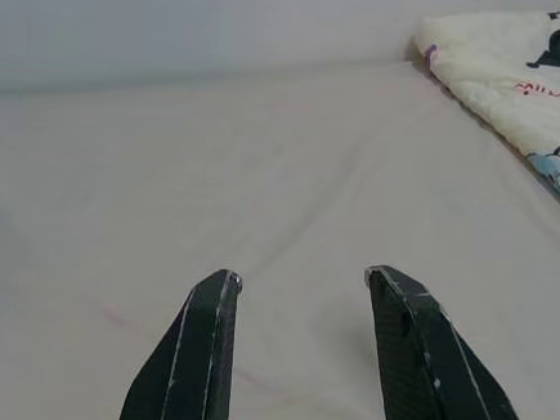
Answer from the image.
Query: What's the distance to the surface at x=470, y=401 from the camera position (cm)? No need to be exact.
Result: 7
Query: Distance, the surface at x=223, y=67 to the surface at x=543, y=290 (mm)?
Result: 597
